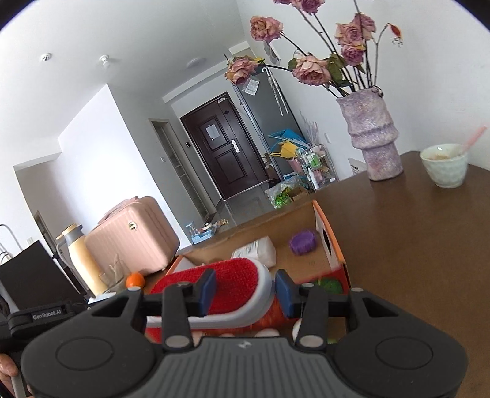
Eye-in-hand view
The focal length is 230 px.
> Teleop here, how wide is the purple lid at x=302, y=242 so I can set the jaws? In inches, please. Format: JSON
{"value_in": 2.0}
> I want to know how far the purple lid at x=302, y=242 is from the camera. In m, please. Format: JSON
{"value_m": 0.405}
